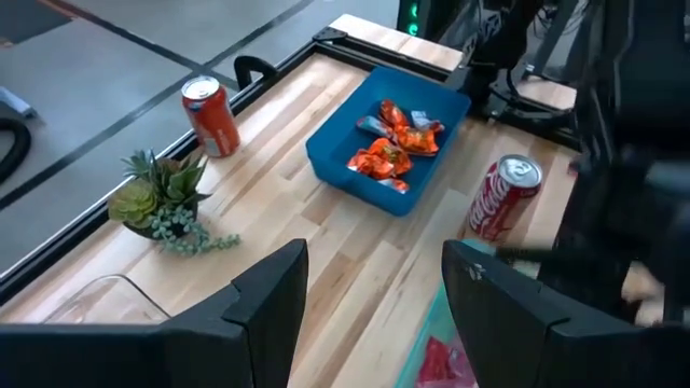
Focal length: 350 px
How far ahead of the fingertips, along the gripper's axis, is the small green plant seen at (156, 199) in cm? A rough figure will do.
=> Measured along the approach axis, the fingertips are short of the small green plant seen at (156, 199) by 33 cm.
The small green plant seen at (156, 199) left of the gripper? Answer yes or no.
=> yes
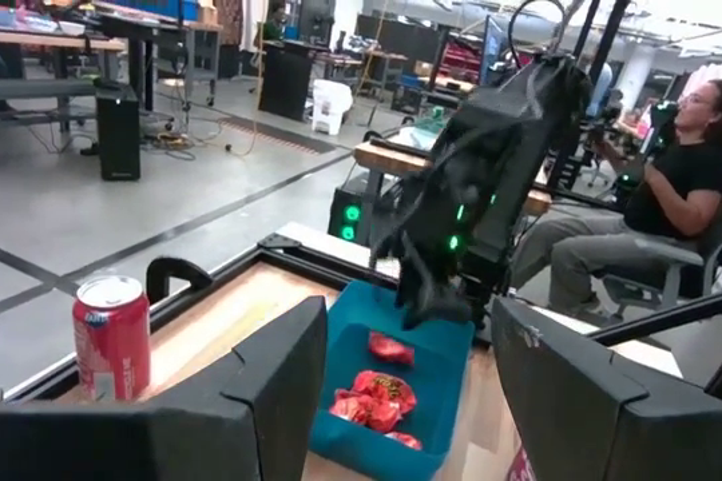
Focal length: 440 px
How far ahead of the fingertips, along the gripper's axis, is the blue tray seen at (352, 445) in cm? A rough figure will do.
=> Measured along the approach axis, the fingertips are short of the blue tray seen at (352, 445) by 23 cm.
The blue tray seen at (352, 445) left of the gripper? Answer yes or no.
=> yes
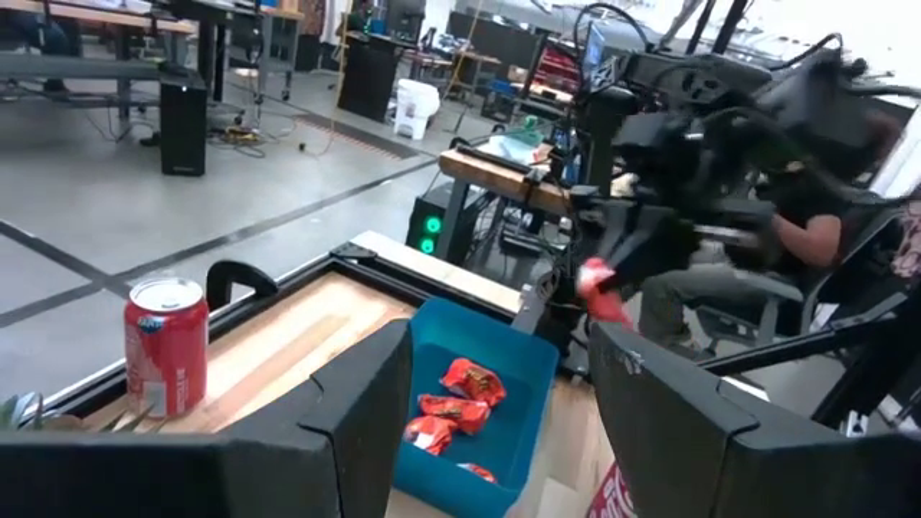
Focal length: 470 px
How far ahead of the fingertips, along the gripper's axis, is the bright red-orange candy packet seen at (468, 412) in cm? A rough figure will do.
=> Measured along the approach axis, the fingertips are short of the bright red-orange candy packet seen at (468, 412) by 33 cm.
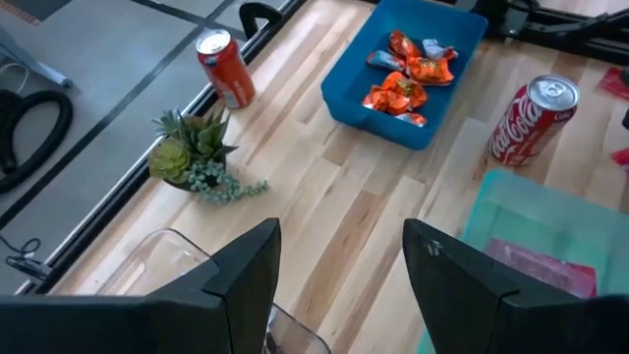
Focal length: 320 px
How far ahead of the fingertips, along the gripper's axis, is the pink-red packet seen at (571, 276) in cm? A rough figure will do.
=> Measured along the approach axis, the fingertips are short of the pink-red packet seen at (571, 276) by 22 cm.
